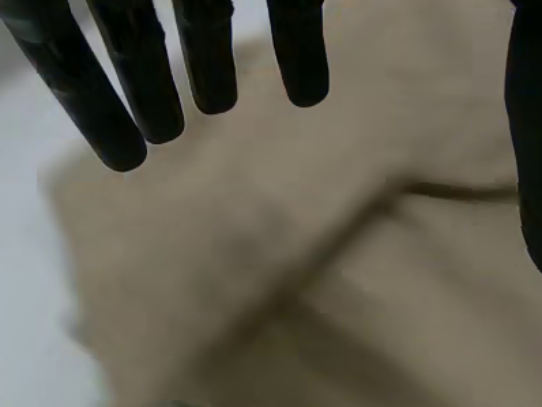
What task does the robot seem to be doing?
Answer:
Possibly handling or folding a cloth
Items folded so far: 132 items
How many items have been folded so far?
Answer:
So far, 132 items have been folded.
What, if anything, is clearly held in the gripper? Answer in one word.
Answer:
Nothing
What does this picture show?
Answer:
Black robot fingers reach in from the edges over a blurry, creased tan sheet that looks like cloth, lying on a pale surface.
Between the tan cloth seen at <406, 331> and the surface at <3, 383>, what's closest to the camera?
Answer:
the tan cloth seen at <406, 331>
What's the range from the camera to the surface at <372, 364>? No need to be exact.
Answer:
24 cm
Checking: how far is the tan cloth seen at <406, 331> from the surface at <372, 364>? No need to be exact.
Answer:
2 cm
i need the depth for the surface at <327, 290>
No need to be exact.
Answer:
28 cm
